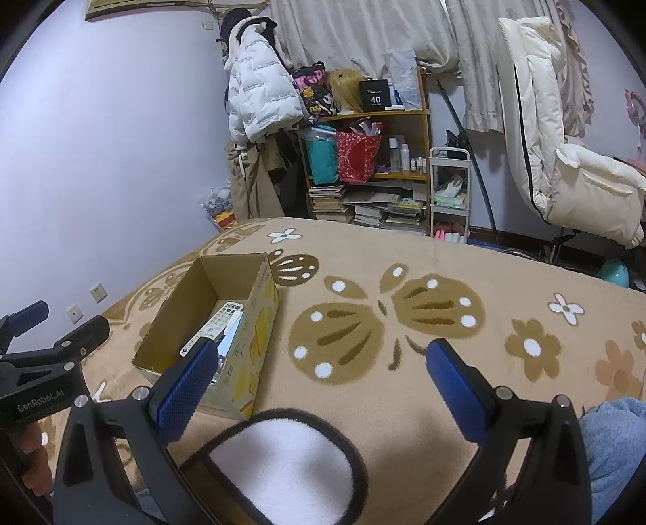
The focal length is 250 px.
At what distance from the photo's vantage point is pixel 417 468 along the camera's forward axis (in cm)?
19.2

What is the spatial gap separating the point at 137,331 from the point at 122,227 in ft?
3.285

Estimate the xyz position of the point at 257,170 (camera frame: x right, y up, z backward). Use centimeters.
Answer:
(-37.1, 56.9, -133.8)

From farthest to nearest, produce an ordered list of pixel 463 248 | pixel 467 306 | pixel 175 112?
1. pixel 175 112
2. pixel 463 248
3. pixel 467 306

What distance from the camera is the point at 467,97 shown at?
850mm

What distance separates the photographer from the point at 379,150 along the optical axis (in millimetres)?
1181

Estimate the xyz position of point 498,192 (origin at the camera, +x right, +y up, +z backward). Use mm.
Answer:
(1000, 428, -1102)

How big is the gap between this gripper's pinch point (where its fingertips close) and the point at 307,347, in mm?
260

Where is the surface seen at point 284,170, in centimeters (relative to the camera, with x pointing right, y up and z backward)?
(-22.9, 60.4, -143.8)

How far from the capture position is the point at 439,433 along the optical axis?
0.723 ft

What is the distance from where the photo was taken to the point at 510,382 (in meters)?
0.238

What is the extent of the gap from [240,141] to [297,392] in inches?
50.53

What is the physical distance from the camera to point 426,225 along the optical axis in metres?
1.208

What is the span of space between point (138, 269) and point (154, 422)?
4.964 ft

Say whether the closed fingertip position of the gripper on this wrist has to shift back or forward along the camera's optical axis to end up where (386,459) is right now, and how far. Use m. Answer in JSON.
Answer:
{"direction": "forward", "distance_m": 0.081}

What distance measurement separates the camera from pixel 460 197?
1.037 metres

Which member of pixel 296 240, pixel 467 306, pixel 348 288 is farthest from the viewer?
pixel 296 240

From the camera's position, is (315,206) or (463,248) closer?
(463,248)

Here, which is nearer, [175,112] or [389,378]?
[389,378]

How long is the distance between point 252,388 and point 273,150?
4.402 ft

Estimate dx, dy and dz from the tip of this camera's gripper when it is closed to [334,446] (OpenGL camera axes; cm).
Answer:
(1.4, -17.1, -10.9)

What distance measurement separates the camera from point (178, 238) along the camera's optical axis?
4.461 ft

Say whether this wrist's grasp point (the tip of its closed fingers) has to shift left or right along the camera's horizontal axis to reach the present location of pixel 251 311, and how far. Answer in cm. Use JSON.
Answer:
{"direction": "left", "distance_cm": 9.5}

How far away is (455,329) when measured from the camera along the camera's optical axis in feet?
1.117

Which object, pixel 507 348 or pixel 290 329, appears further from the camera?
pixel 290 329

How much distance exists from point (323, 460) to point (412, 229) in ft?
4.051

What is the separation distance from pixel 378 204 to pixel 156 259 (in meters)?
1.331
